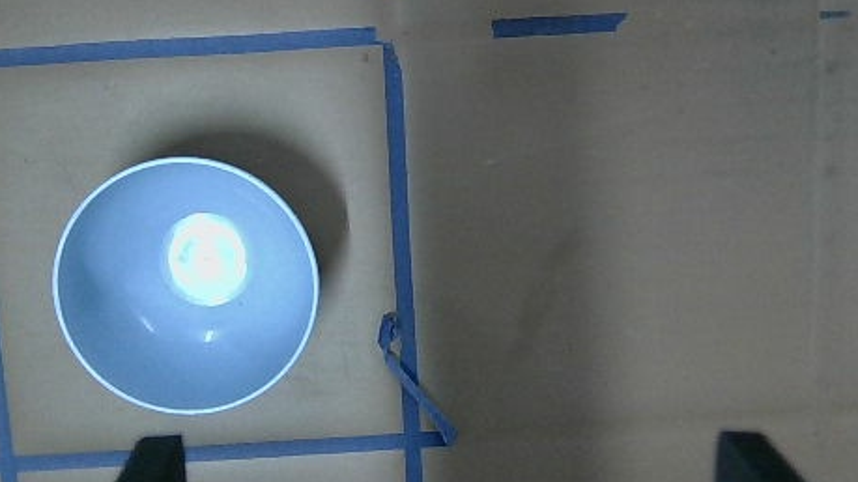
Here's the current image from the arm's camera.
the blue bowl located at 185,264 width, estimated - 133 mm
